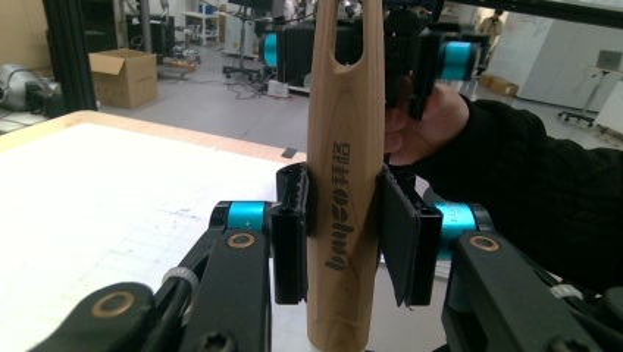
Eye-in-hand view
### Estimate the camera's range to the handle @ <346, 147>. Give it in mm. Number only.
84

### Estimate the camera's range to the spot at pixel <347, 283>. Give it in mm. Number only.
94

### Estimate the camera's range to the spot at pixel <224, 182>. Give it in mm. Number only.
466

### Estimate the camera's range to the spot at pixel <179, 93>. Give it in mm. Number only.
2908

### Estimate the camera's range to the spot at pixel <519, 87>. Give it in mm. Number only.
4054

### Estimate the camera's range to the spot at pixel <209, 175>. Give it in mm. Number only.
479

